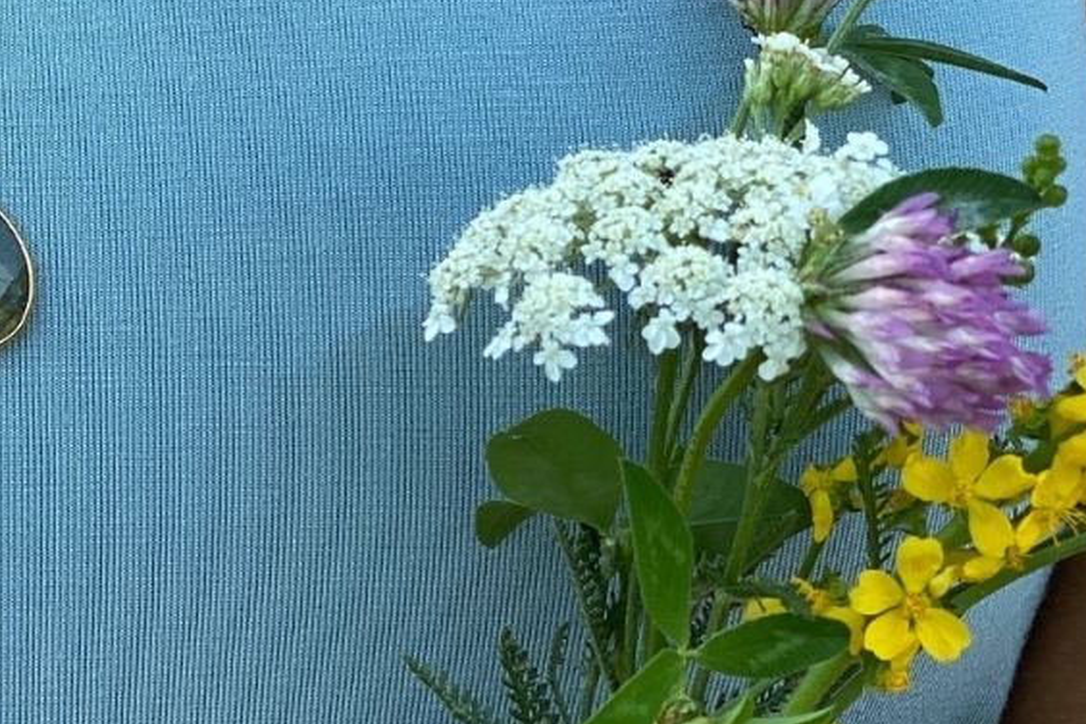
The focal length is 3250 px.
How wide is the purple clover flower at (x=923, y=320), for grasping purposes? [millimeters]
about 21 mm
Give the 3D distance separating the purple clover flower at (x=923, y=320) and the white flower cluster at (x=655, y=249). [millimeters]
about 26 mm
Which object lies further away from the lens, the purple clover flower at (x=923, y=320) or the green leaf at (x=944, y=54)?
the green leaf
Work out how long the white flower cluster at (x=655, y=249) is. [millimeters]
about 43 mm
